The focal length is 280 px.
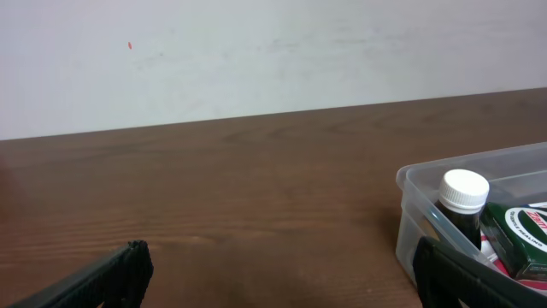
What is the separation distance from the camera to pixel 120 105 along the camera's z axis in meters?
0.56

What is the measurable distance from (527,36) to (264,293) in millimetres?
733

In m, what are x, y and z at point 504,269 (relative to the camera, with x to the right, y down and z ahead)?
(0.191, 0.096, 0.229)

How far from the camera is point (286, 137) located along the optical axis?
0.52 m

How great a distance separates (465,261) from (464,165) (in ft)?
0.74

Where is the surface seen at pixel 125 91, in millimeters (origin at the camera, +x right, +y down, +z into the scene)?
(-298, -125, 546)

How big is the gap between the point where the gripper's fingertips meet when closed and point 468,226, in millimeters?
186

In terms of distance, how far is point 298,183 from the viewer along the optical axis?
400mm

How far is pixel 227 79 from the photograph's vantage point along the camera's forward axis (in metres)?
0.56

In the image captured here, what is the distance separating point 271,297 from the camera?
256mm

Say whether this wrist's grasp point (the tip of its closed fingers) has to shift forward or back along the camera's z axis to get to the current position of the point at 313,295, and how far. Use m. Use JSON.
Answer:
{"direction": "forward", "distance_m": 0.160}

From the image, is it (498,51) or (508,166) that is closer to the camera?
(508,166)

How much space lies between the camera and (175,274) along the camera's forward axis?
11.17 inches

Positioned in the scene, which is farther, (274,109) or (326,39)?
(274,109)

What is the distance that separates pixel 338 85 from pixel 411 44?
0.17 meters

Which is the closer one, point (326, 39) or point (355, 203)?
point (355, 203)

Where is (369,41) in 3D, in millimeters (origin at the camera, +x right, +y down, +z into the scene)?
(186, -224, 548)

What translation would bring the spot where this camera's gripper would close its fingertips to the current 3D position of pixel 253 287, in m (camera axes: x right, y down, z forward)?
(-0.021, 0.094, 0.171)

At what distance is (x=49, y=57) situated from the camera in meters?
0.50

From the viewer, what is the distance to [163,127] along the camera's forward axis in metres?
0.59

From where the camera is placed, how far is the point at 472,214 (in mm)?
204

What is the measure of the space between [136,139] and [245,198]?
30.4 cm

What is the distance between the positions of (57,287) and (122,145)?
0.54 m

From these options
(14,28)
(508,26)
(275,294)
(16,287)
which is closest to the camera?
(275,294)

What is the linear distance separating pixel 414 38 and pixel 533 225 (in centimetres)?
44.0

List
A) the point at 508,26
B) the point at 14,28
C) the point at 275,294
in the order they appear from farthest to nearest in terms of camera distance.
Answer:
the point at 508,26, the point at 14,28, the point at 275,294

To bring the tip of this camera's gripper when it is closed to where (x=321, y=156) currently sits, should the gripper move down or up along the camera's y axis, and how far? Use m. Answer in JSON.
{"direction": "up", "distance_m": 0.029}
